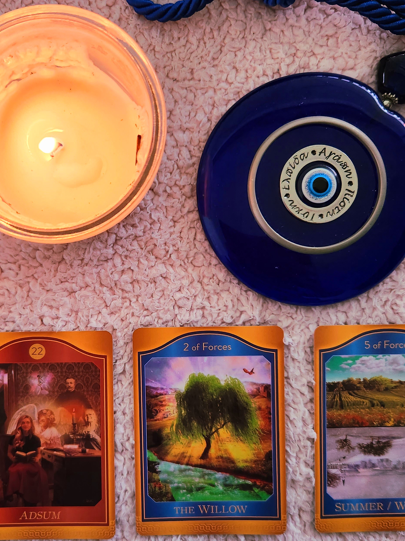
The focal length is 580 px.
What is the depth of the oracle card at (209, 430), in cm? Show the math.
Endpoints: (209, 327), (209, 534)
Physical size: about 9.7 cm
Size in the image = 534 - 327 = 207 px
Distance from the camera = focal length * physical size / size in the image = 580 * 9.7 / 207 = 27.2 cm
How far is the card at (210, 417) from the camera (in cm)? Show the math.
Endpoints: (209, 327), (209, 534)
Physical size: about 9.7 cm
Size in the image = 534 - 327 = 207 px
Distance from the camera = focal length * physical size / size in the image = 580 * 9.7 / 207 = 27.2 cm
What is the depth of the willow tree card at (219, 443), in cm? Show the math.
Endpoints: (208, 327), (208, 534)
Physical size: about 9.7 cm
Size in the image = 534 - 327 = 207 px
Distance from the camera = focal length * physical size / size in the image = 580 * 9.7 / 207 = 27.2 cm
